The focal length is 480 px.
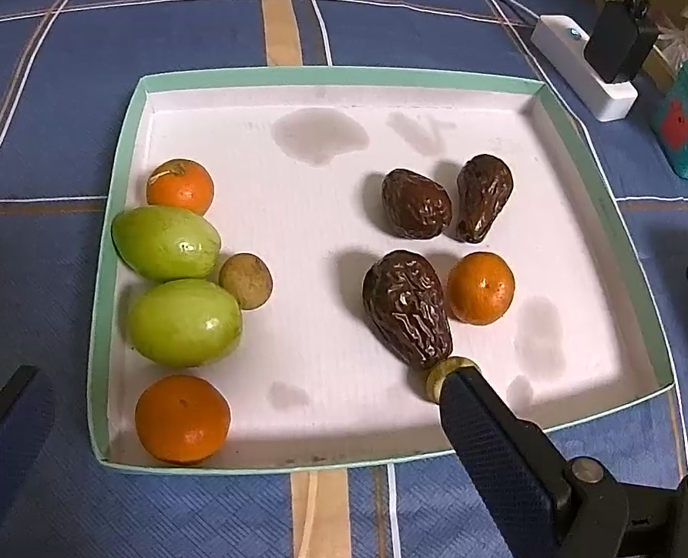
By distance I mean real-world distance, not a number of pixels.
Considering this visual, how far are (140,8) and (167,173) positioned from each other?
23.3 centimetres

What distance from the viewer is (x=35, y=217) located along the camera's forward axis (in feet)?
0.759

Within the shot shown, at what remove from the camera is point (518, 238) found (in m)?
0.275

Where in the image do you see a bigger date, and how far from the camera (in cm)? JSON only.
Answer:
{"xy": [407, 307], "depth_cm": 21.2}

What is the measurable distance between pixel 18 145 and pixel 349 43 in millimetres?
258

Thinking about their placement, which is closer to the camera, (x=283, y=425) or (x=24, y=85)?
(x=283, y=425)

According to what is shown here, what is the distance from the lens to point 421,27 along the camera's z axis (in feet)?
1.209

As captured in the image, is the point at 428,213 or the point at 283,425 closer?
the point at 283,425

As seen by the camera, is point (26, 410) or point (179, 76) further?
point (179, 76)

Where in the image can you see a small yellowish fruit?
(447, 369)

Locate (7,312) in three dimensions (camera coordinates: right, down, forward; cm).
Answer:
(-17.5, 2.2, 20.3)

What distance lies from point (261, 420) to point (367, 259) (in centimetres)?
10.0

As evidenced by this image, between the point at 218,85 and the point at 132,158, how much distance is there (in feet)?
0.246

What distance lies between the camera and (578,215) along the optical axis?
0.291 meters

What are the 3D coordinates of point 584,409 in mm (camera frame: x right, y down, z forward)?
(135, 73, 231)

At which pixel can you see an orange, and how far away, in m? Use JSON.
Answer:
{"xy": [480, 288], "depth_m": 0.222}

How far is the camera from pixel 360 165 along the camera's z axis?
28.1 cm

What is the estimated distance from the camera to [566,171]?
0.991ft

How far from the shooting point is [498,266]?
0.227 m

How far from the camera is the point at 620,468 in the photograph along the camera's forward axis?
219 millimetres
